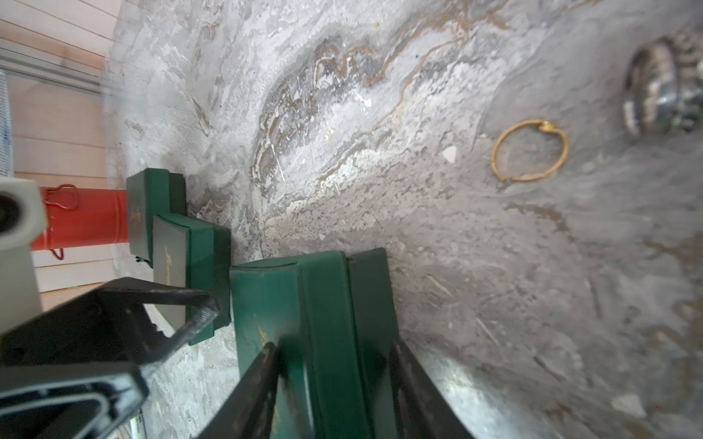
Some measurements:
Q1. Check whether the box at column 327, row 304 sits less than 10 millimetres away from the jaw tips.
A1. no

